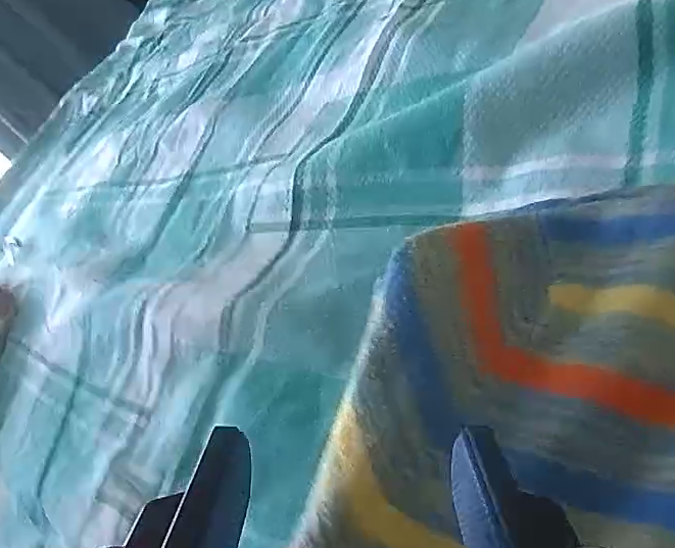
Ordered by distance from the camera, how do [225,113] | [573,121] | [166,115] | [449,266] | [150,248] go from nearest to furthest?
[449,266]
[573,121]
[150,248]
[225,113]
[166,115]

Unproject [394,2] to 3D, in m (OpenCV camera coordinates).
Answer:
(0.036, -0.172, 0.372)

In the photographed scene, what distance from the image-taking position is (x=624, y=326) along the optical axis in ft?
0.494

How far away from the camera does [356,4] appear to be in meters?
0.415

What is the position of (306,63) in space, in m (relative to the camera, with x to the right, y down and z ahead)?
(-0.020, -0.138, 0.398)

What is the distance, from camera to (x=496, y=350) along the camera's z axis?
0.170 meters

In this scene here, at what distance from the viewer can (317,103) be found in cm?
34.6

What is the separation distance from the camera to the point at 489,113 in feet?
0.775

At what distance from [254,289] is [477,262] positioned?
0.122 meters

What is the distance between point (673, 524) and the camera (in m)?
0.119

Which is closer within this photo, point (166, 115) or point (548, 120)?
point (548, 120)

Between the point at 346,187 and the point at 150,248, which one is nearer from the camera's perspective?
the point at 346,187

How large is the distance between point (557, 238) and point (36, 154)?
88.2 centimetres

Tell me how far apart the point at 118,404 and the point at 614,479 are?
0.783 ft

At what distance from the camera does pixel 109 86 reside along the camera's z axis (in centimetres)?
84.1

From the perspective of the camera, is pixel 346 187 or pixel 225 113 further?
pixel 225 113

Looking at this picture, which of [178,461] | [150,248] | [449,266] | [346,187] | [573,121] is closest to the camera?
[449,266]

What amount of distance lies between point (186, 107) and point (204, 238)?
0.214 m

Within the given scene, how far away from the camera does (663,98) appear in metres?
0.188

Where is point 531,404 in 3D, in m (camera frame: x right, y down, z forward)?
(0.051, 0.034, 0.156)

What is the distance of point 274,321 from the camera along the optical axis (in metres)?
0.256

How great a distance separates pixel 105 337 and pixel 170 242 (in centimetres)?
6.6

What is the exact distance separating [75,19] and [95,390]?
1709mm
